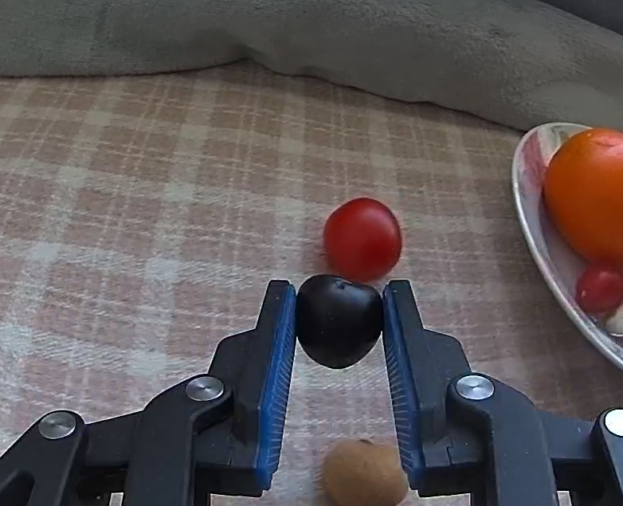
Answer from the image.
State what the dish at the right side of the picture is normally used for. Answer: Holding or serving food.
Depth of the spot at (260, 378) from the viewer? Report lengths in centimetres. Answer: 8.8
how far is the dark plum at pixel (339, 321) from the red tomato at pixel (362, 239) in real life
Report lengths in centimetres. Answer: 7.5
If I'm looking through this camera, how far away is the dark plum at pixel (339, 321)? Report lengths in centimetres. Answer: 11.8
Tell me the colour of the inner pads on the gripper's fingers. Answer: The inner pads on the gripper's fingers are blue.
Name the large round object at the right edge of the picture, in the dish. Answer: It looks like an orange fruit, such as an orange or a tangerine.
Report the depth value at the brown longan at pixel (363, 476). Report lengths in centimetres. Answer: 13.7
